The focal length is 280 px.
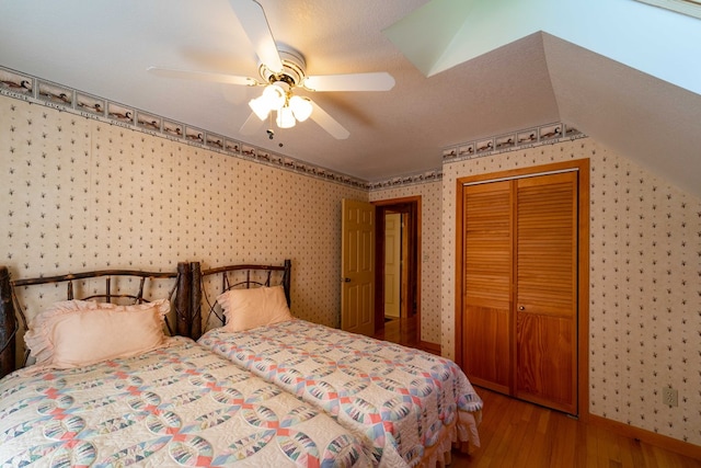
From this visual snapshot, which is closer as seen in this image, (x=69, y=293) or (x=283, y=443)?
(x=283, y=443)

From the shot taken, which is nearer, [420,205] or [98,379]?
[98,379]

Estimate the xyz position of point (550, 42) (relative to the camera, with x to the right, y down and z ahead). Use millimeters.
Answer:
(958, -919, 1341)

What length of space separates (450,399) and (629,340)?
1536 mm

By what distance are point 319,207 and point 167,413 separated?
106 inches

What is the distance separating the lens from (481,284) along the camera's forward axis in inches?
110

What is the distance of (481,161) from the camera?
9.14 feet

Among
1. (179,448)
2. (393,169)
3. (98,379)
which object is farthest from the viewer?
(393,169)

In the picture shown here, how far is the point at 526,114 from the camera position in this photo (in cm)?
221

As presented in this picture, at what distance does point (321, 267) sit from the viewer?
3650mm

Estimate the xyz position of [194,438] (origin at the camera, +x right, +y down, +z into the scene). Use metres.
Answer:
(-0.58, 0.77, 1.05)

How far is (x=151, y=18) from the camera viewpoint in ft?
4.22

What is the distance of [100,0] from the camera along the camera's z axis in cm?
120

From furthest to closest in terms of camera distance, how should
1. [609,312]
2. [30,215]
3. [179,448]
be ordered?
[609,312] → [30,215] → [179,448]

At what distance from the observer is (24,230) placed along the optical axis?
5.70 ft

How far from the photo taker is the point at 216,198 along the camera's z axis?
263 cm

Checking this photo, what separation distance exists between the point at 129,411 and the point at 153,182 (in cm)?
172

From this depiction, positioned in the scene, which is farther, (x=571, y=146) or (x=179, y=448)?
(x=571, y=146)

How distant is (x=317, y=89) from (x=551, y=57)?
4.08ft

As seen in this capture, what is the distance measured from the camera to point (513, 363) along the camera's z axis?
2.57 meters

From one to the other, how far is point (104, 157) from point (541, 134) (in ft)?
11.5

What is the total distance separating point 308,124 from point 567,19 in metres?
1.78

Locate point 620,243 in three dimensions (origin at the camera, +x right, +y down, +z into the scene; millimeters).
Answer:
(2055, 75, 2129)
